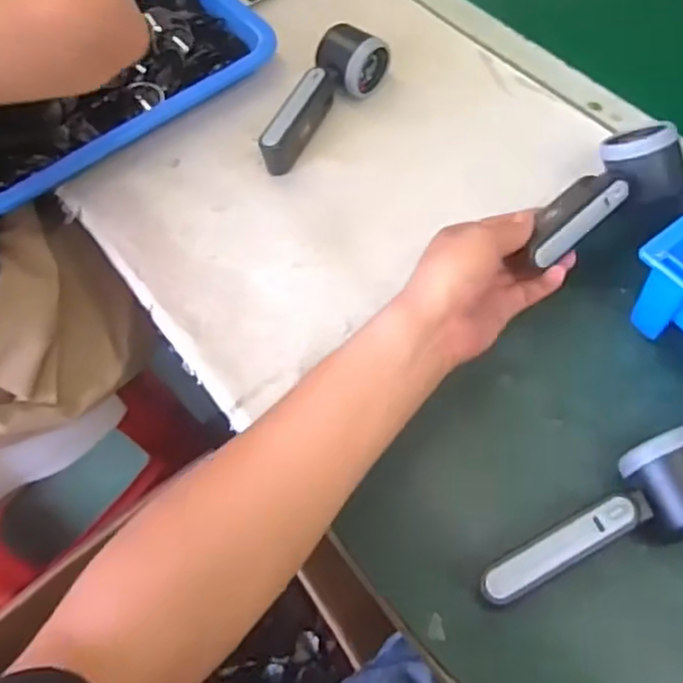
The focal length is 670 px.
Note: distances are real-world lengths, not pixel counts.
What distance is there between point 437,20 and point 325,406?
1.540ft

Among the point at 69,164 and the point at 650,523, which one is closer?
the point at 650,523

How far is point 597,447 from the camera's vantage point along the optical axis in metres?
0.48

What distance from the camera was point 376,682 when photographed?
0.67 meters

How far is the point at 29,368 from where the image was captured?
2.275ft

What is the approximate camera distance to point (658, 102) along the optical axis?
0.82 meters

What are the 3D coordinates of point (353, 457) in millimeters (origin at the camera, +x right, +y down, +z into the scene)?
(9, 61, 404)

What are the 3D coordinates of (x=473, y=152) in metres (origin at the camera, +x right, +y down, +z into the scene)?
(0.119, -0.171, 0.576)

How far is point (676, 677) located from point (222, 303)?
1.256 feet

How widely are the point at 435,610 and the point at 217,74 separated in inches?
18.74

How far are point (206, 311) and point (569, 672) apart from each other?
33.9 centimetres

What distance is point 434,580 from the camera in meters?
0.45

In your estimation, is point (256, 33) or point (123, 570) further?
point (256, 33)

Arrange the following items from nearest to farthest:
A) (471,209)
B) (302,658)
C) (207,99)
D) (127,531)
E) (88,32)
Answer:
1. (88,32)
2. (127,531)
3. (471,209)
4. (207,99)
5. (302,658)

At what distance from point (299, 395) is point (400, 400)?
61mm

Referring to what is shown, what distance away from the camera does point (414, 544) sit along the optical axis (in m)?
0.46

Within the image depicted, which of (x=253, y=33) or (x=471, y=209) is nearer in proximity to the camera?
(x=471, y=209)

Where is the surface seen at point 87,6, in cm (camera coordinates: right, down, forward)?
(-12.9, -17.0, 32.4)

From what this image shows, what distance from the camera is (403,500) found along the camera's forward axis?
473mm

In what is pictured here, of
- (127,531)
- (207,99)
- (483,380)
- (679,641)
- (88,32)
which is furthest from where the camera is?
(207,99)

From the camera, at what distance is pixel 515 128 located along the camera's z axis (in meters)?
0.58

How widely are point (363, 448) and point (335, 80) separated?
0.36 meters

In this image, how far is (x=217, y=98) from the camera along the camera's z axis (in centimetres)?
62.6
